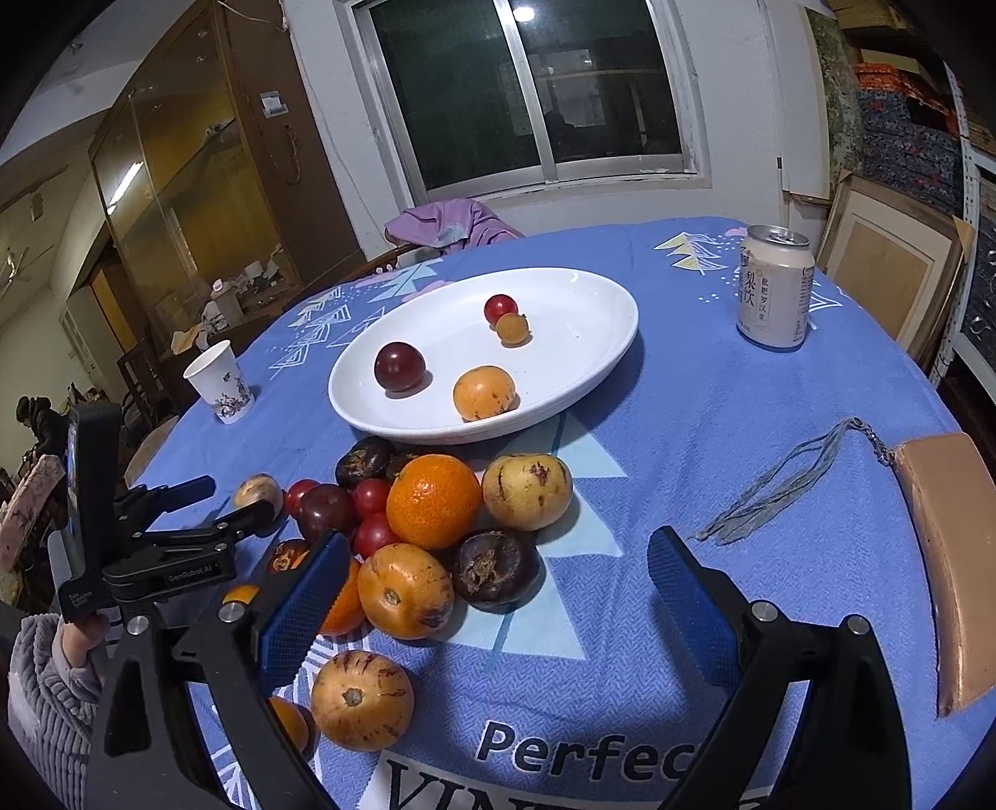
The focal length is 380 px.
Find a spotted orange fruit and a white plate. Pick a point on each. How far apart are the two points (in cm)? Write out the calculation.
Spotted orange fruit: at (434, 501), depth: about 16.3 cm
White plate: at (582, 319), depth: about 32.1 cm
Gap across the image: about 16.1 cm
Depth gap = 32.1 - 16.3 = 15.8 cm
Straight-line distance = sqrt(gap across the image^2 + depth gap^2) = sqrt(16.1^2 + 15.8^2) = 22.6 cm
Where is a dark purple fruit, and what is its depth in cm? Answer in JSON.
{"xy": [496, 566], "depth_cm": 15.9}
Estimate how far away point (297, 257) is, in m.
1.086
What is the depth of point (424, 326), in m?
0.384
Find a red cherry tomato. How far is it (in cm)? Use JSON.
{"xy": [499, 304], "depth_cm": 33.2}
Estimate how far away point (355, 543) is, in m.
0.187
